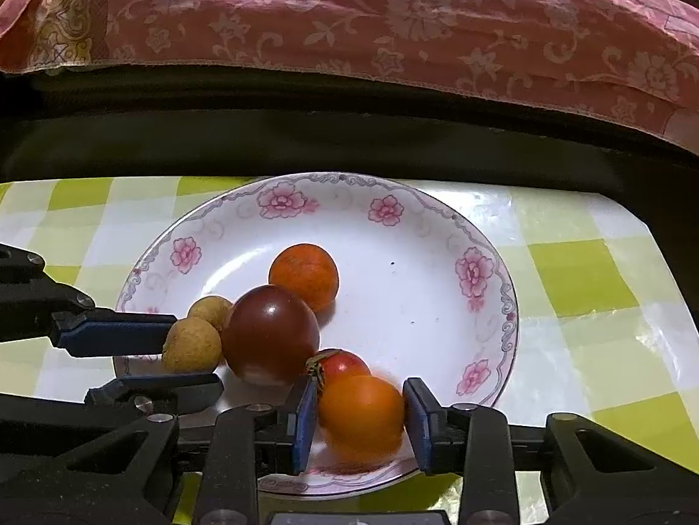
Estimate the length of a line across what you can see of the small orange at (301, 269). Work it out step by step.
True span ≈ 3.2 cm
Edges: (279, 255), (337, 292)
Span in the image = √((337 - 279)² + (292 - 255)²) = 69 px
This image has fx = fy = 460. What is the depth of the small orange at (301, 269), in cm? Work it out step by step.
Depth = focal length · true span / span in the image = 460 · 3.2 / 69 = 21.3 cm
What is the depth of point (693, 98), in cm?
23.0
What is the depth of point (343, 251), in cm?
24.5
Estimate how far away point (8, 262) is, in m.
0.12
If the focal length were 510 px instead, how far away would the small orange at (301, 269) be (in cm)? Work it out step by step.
Depth = focal length · true span / span in the image = 510 · 3.2 / 69 = 23.7 cm
